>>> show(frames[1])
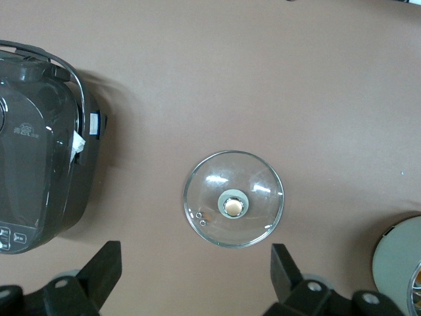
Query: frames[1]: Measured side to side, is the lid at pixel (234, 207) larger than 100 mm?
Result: Yes
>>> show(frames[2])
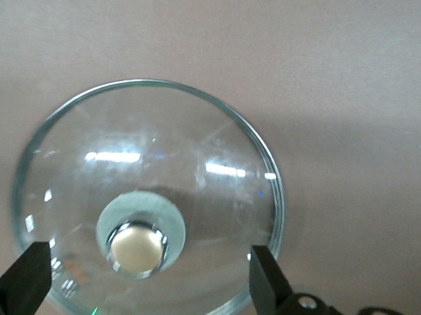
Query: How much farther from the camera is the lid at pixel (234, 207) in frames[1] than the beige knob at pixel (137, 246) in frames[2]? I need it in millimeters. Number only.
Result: 317
